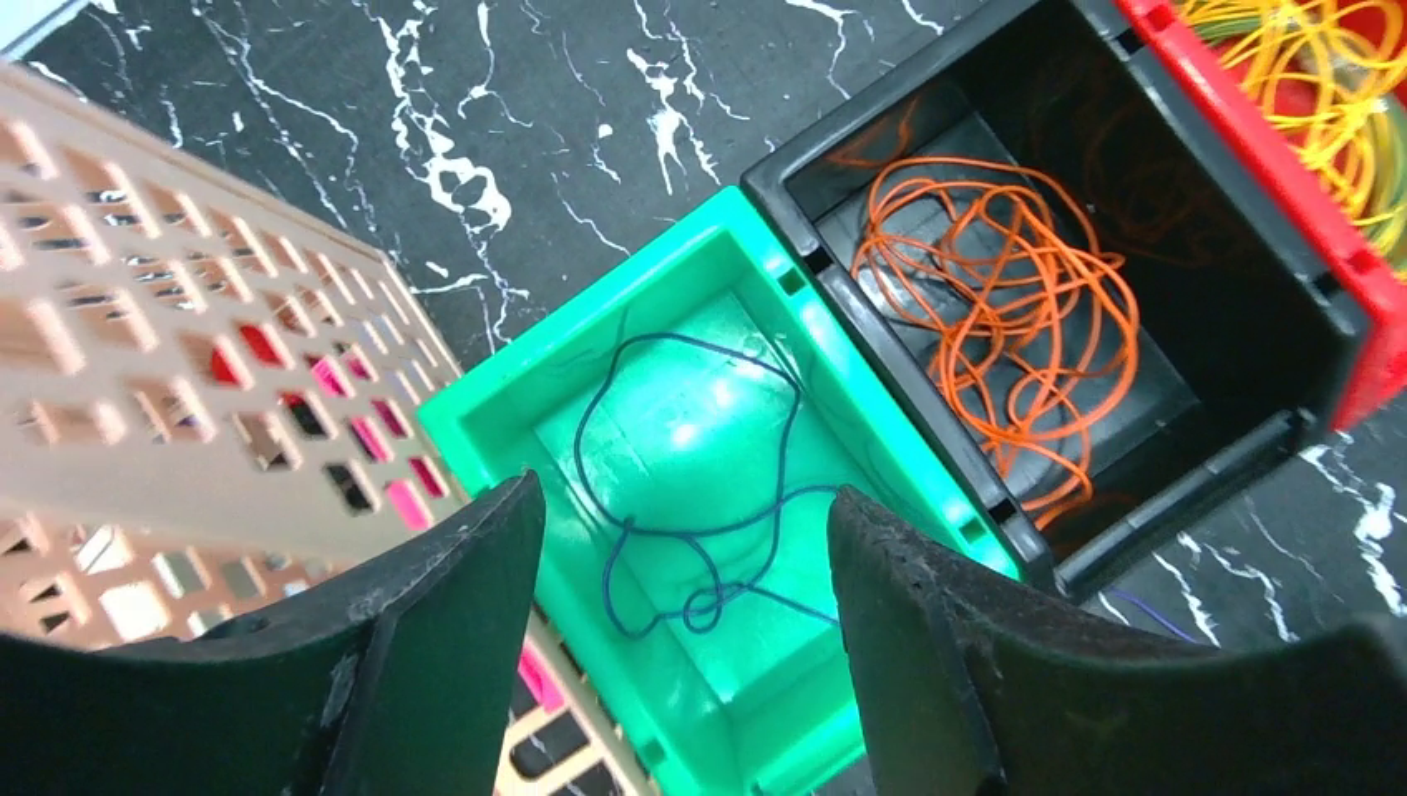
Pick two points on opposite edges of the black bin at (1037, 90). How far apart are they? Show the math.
True span ≈ 17.7 cm
Edge pixels: (912, 57), (1230, 494)
Apparent span = √((1230 − 912)² + (494 − 57)²) = 540 px
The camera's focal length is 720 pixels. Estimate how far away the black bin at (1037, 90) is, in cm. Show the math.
Distance from the camera = focal length × true span / apparent span = 720 × 17.7 / 540 = 23.6 cm
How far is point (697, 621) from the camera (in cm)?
28.4
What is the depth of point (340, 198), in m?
0.31
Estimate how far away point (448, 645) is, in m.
0.09
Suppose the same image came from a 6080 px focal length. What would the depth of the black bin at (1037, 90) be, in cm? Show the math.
Distance from the camera = focal length × true span / apparent span = 6080 × 17.7 / 540 = 199.3 cm
